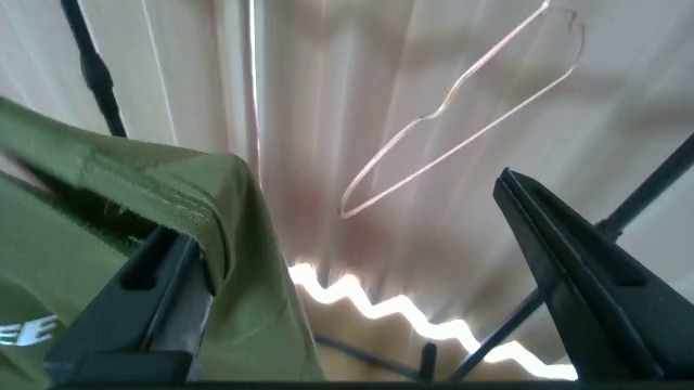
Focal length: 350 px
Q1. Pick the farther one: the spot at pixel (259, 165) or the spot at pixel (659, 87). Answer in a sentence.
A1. The farther one is the spot at pixel (259, 165).

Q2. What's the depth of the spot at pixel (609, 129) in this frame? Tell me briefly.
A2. Roughly 0.560 m.

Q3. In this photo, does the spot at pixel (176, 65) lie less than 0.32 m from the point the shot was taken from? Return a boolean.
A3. False

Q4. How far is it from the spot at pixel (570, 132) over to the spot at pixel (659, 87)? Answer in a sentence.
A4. That's roughly 0.122 m.

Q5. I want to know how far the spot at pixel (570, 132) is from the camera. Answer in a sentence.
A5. The depth is 0.581 m.

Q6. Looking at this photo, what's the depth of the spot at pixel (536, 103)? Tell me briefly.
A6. Approximately 0.565 m.

